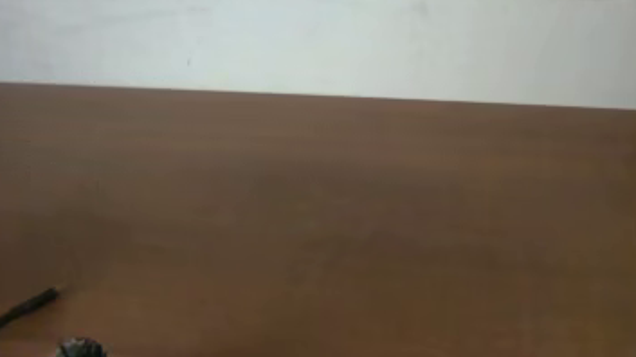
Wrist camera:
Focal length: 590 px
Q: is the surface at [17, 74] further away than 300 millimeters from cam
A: yes
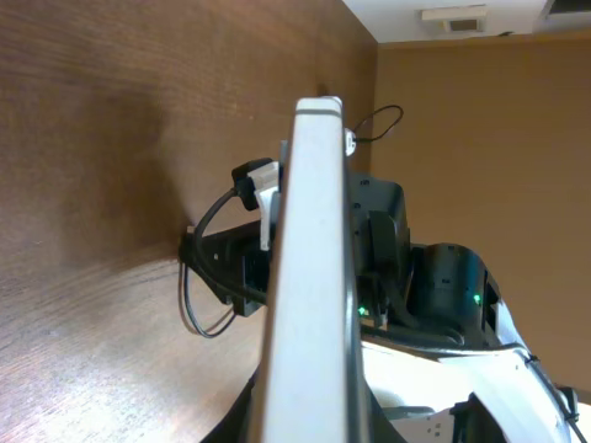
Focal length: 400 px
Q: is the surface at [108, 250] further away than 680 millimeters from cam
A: no
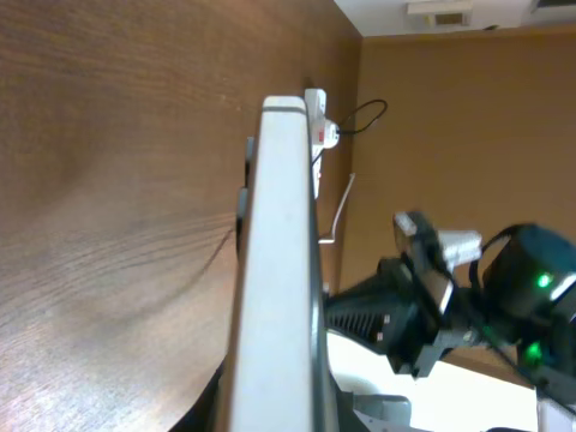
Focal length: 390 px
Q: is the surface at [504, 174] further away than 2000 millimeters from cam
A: no
